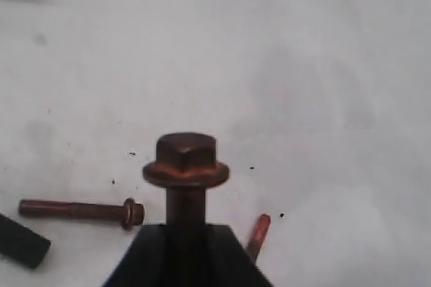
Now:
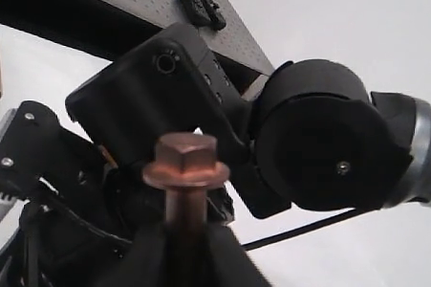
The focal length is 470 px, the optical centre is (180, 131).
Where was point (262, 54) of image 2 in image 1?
out of view
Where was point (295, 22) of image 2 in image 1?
out of view
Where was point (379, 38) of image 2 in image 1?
out of view
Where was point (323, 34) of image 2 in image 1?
out of view
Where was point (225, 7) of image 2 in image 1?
out of view
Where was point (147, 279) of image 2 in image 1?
on the gripper
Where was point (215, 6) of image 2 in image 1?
out of view
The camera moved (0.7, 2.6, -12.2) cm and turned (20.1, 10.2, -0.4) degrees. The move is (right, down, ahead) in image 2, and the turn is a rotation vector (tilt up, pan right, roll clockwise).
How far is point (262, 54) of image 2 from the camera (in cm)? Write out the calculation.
Match in image 1: out of view, so can't triangulate
Depth ≈ 106.7 cm
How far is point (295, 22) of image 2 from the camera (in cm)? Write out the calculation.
Match in image 1: out of view, so can't triangulate
Depth ≈ 102.8 cm
